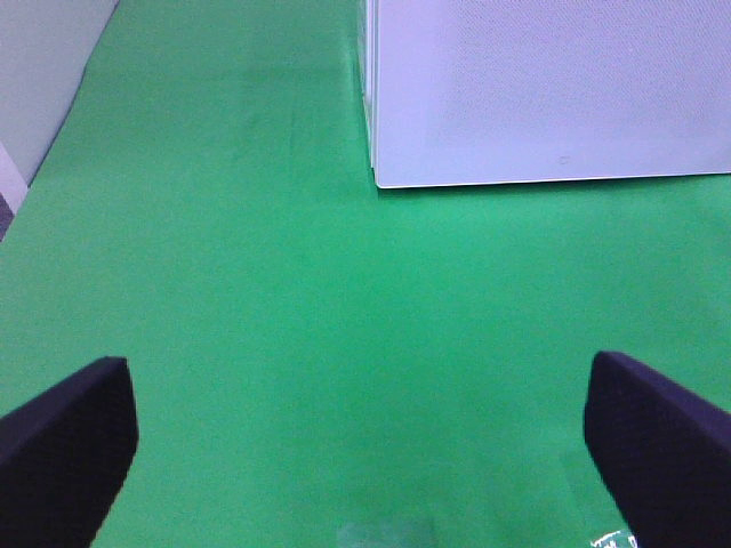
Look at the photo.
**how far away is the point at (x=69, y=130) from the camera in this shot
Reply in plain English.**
From where the picture was taken, the point at (x=69, y=130) is about 64.7 centimeters away.

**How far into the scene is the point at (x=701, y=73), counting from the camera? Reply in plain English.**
The estimated depth of the point at (x=701, y=73) from the camera is 47.1 centimeters.

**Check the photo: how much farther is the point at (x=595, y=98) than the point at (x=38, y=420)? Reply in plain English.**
In this image, the point at (x=595, y=98) is behind the point at (x=38, y=420) by roughly 39.1 centimeters.

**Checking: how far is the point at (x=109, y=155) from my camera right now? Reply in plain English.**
Relative to the camera, the point at (x=109, y=155) sits at a depth of 61.1 centimeters.

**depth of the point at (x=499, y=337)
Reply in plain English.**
The distance between the lens and the point at (x=499, y=337) is 42.9 centimeters.

